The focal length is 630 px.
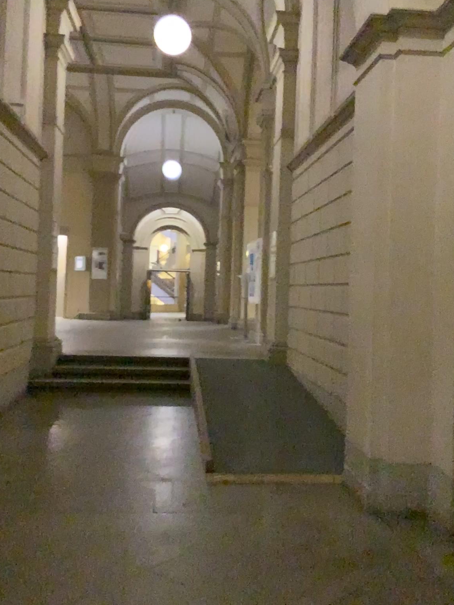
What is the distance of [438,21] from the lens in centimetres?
370

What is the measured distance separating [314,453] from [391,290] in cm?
168

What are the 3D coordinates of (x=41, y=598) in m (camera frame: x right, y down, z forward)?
(-0.79, 1.26, 2.75)

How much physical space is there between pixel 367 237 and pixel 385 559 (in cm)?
192

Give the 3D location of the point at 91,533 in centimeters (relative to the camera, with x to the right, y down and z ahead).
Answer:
(-72, 123, 343)

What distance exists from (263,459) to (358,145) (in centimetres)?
240

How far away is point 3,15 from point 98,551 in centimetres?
387

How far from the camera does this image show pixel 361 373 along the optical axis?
13.5 ft

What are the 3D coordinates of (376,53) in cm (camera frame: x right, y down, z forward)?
(98, -164, 409)

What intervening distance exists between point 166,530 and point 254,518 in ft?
1.78

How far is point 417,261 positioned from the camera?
150 inches

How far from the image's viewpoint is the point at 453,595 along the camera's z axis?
9.58 ft

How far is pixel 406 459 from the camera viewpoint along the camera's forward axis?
3913 millimetres

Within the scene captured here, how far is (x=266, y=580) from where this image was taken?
2.98 m

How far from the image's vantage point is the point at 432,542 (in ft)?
11.5

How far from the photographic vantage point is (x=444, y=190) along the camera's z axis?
11.9 feet

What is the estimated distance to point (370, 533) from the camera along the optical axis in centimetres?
357
